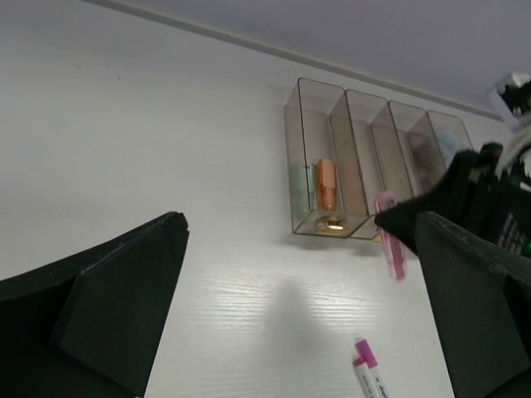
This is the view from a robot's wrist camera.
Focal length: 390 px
my fingertips and the marker located at column 363, row 347: how far apart?
a) 1.384 metres b) 0.343 metres c) 0.689 metres d) 2.780 metres
=> b) 0.343 metres
